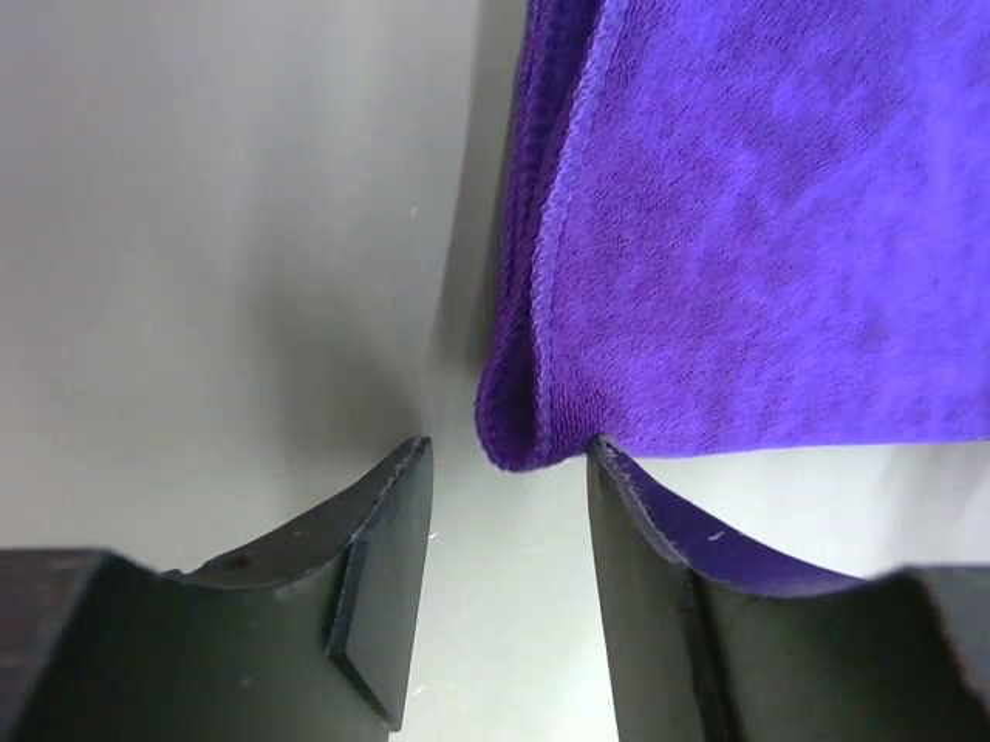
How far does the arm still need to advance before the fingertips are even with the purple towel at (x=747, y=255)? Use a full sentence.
The along-axis distance from the fingertips to the purple towel at (x=747, y=255) works out to 4.9 cm.
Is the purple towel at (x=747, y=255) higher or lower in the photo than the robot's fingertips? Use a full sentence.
In the photo, the purple towel at (x=747, y=255) appears higher than the robot's fingertips.
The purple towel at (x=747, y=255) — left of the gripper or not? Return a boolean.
false
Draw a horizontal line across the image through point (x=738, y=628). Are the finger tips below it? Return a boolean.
False.
